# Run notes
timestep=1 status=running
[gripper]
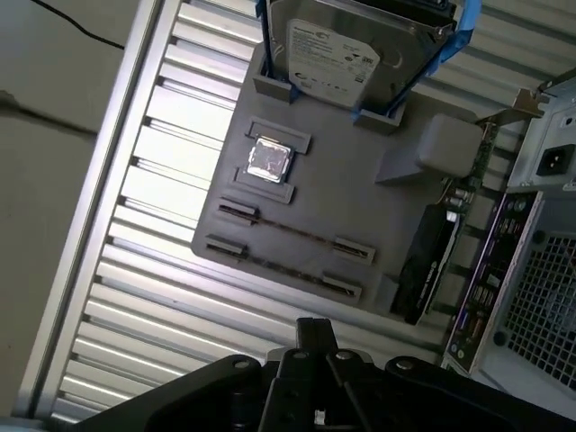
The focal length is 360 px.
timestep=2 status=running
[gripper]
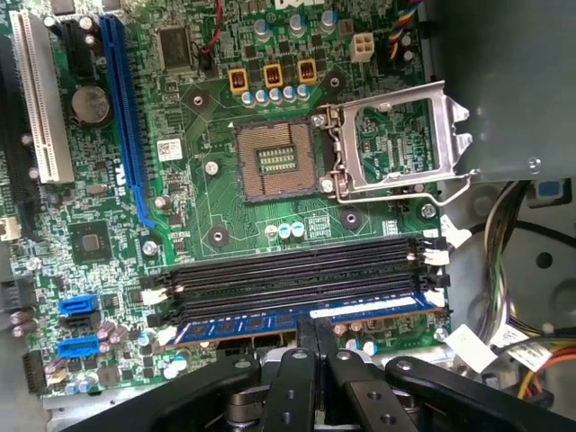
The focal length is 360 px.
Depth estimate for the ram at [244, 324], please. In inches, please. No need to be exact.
7 inches

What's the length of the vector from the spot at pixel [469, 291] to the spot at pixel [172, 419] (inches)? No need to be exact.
7 inches

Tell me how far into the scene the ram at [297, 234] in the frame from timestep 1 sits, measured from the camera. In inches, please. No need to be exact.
13 inches

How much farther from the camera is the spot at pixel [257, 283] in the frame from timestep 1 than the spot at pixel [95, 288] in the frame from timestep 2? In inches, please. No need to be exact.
5 inches

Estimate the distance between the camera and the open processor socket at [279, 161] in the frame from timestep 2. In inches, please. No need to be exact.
8 inches

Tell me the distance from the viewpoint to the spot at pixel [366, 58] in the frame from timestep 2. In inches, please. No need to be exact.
7 inches

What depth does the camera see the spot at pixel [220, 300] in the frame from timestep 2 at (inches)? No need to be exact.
8 inches

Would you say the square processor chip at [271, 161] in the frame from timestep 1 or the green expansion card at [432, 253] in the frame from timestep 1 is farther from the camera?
the square processor chip

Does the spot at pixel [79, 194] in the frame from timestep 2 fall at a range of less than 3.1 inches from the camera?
no

